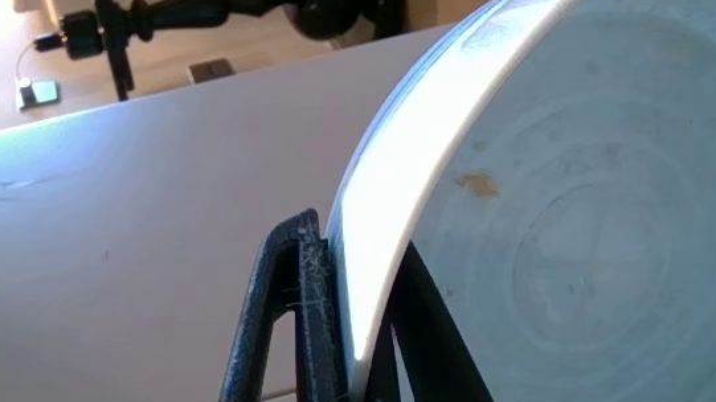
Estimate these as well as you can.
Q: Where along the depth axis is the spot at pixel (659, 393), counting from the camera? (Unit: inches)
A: Approximately 7.9 in
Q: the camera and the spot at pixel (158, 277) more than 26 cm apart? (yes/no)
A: Yes
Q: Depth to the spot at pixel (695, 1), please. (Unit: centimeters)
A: Approximately 16.4 cm
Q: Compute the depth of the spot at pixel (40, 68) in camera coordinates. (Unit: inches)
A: Approximately 75.8 in
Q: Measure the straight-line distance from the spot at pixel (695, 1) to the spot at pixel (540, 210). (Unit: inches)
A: Approximately 1.8 in
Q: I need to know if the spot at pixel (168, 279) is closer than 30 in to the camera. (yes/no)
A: Yes
